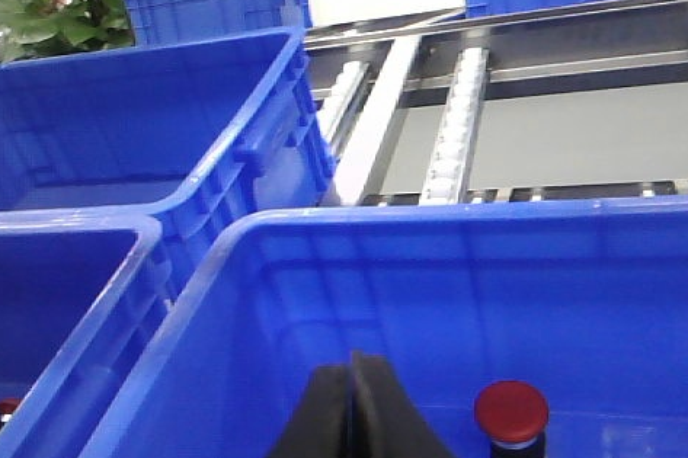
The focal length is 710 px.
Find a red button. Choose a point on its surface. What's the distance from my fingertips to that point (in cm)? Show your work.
Where the fingertips would meet: pixel (354, 415), depth ≈ 11.7 cm
Red button: pixel (509, 409), depth ≈ 38.5 cm
Forward = object depth - fingertip depth = 38.5 - 11.7 = 26.8 cm
Right of the fingertips ≈ 9.0 cm
Down from the fingertips ≈ 7.0 cm
Distance = √(forward² + right² + down²) = √(26.8² + 9.0² + 7.0²) = 29.1 cm
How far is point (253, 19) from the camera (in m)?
1.79
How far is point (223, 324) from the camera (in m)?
0.40
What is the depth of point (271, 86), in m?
0.61
